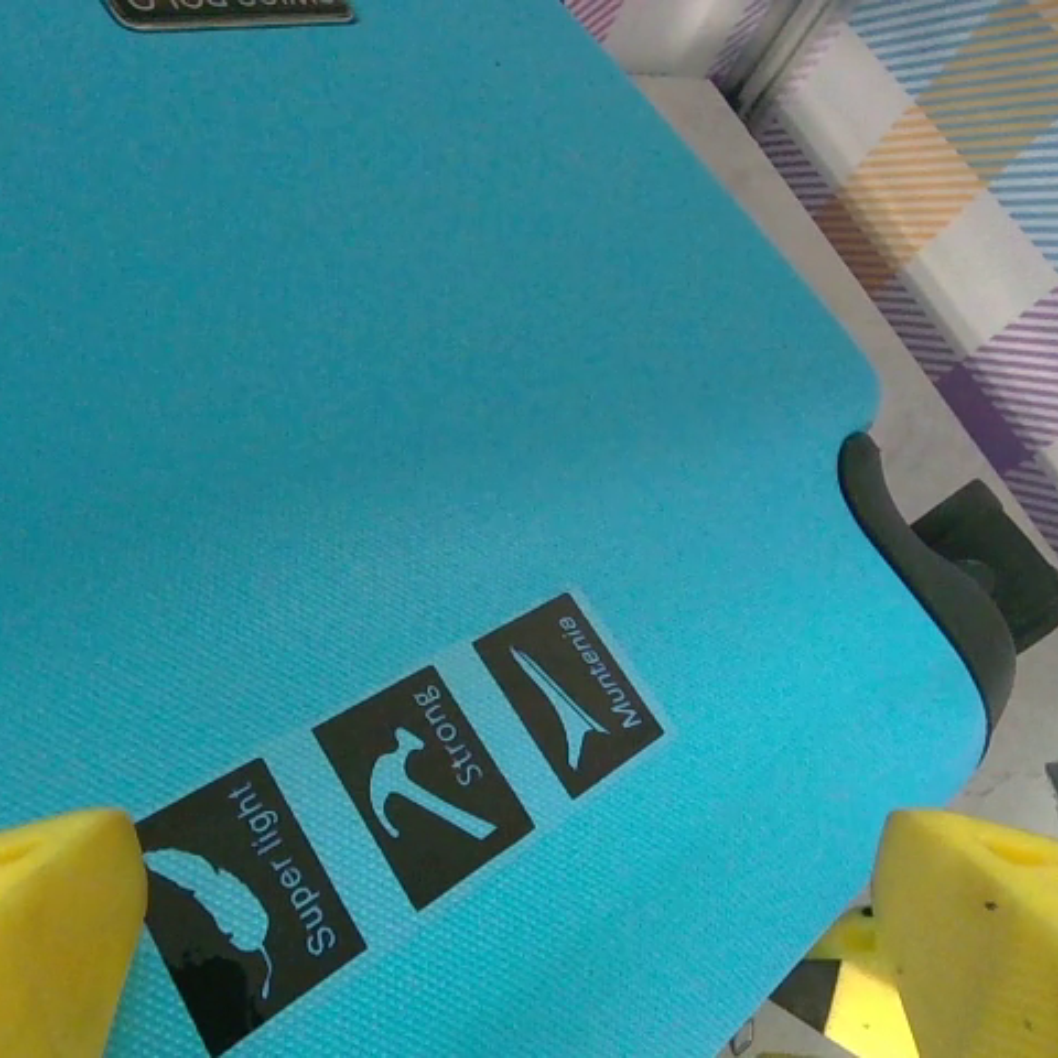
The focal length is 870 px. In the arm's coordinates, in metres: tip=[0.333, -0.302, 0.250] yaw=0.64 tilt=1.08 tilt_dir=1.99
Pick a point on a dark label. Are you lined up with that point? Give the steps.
Dark label: at (437, 805)
Going straight down, the gripper lands at: (432, 901)
Error right in the picture ≈ 0.000 m
Error up in the picture ≈ 0.012 m
Picture right, in the arm's axes = (cos(yaw), sin(yaw)) = (cos(0.64), sin(0.64)) = (0.802, 0.597)
Picture up, in the arm's axes = (-sin(yaw), cos(yaw)) = (-0.597, 0.802)
Move = error right × picture right + error up × picture up = 0.000 × (0.802, 0.597) + 0.012 × (-0.597, 0.802) = (-0.007, 0.010) m
Target = tip + move = (0.333, -0.302) + (-0.007, 0.010) = (0.326, -0.292) m
Length of the move = √((-0.007)² + 0.010²) = 0.012 m
Lined up (within 0.02 m)? 0.012 < 0.02, so yes
